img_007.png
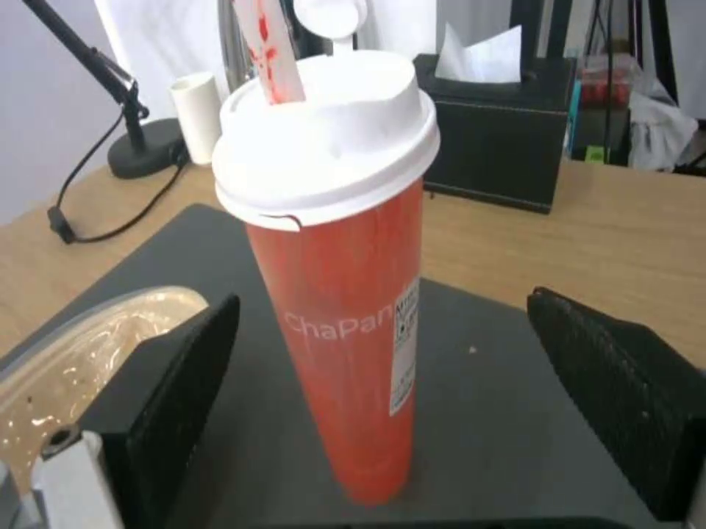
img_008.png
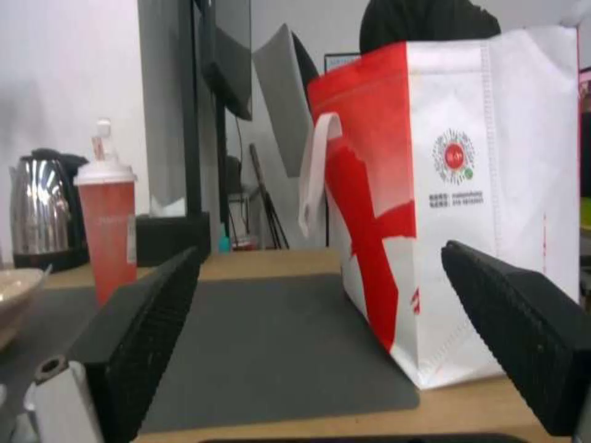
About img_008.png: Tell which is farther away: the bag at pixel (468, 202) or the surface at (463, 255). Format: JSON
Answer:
{"result": "bag at pixel (468, 202)"}
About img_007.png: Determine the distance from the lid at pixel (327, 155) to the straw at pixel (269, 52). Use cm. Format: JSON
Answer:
{"result_cm": 2.7}
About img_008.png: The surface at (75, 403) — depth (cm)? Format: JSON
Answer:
{"result_cm": 6.3}
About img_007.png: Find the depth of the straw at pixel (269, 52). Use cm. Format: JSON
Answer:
{"result_cm": 10.0}
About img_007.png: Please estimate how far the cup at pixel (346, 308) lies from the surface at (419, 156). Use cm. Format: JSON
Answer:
{"result_cm": 5.0}
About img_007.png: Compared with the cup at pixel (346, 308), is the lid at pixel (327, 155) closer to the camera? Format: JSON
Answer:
{"result": true}
